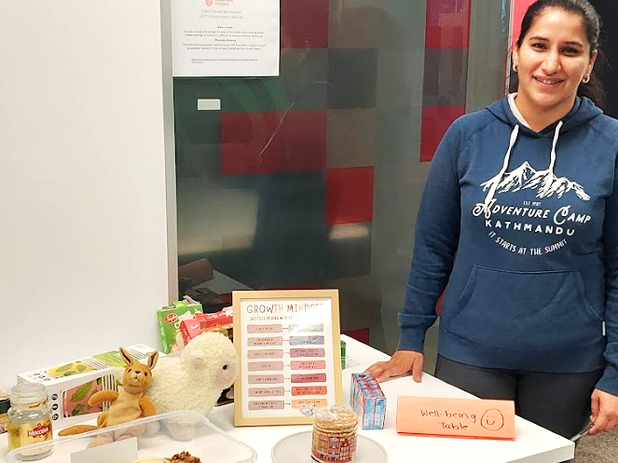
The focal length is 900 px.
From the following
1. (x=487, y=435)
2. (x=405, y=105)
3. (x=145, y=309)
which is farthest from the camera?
(x=405, y=105)

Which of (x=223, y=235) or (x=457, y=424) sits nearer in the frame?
(x=457, y=424)

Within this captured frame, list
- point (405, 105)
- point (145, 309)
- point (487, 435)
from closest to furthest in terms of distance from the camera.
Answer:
point (487, 435), point (145, 309), point (405, 105)

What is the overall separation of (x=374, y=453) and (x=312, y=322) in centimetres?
31

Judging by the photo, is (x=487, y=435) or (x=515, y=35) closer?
(x=487, y=435)

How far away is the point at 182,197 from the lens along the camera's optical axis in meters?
2.18

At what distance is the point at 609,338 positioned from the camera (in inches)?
77.0

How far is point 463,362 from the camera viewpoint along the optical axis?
1968mm

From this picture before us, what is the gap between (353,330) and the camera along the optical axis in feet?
8.55

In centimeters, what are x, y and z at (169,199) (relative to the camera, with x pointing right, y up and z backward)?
(-33, 7, -212)

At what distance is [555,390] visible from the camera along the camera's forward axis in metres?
1.95

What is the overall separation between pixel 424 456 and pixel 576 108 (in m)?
0.79

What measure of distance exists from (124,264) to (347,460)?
2.56 ft

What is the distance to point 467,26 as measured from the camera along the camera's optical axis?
2669mm

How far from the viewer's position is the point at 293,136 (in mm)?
2365

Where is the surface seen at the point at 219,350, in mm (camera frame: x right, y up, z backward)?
(-172, -229, -1716)

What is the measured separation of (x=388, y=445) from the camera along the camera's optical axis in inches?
67.2

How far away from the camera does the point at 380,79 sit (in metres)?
2.51

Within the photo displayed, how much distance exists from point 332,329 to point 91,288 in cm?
59

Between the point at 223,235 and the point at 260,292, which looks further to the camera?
the point at 223,235

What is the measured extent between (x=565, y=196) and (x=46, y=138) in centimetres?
109

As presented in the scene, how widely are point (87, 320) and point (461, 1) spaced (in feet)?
4.62

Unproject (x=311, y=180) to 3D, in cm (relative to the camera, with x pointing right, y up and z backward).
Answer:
(1, 14, -243)
